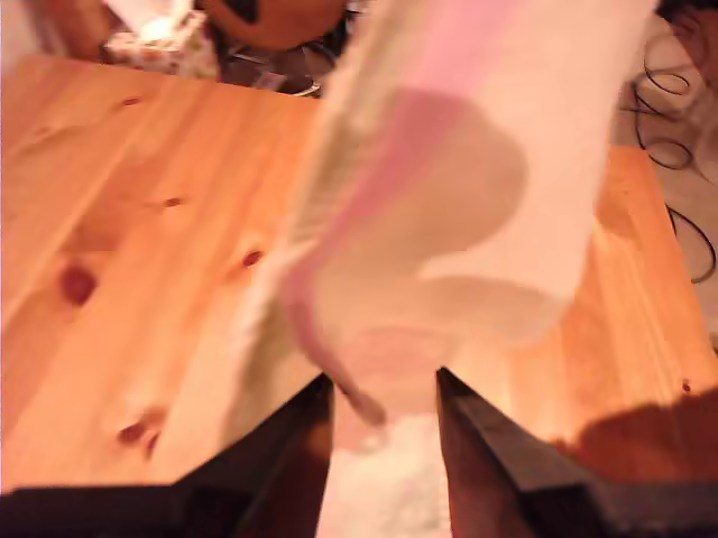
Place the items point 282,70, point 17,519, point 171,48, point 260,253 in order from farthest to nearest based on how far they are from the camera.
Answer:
point 282,70 → point 171,48 → point 260,253 → point 17,519

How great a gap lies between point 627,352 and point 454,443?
0.360 meters

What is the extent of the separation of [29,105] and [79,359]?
12.97 inches

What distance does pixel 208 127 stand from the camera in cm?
54.2

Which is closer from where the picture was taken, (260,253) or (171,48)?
(260,253)

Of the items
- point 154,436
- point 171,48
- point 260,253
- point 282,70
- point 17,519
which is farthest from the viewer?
point 282,70

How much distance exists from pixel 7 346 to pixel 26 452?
0.086 meters

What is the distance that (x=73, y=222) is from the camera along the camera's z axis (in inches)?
17.43

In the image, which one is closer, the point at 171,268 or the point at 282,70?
the point at 171,268

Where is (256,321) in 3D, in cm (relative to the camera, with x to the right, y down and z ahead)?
(-9.1, 3.3, 40.0)

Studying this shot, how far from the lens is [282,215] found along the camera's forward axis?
18.64 inches

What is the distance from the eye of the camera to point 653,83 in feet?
7.454

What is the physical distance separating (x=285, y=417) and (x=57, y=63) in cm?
65.4

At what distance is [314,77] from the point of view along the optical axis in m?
0.850

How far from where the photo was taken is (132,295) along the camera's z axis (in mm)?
403

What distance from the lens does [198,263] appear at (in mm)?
429

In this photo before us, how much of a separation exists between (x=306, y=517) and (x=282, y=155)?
46.5 cm

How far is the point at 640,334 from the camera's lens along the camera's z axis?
429 millimetres

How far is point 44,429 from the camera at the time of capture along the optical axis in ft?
1.094

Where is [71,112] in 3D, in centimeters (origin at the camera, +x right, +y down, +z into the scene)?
(-31.4, -17.5, 53.4)

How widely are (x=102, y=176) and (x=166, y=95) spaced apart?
140 mm

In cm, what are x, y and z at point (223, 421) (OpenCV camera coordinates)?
(-10.1, 9.8, 34.8)

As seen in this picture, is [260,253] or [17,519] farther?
[260,253]
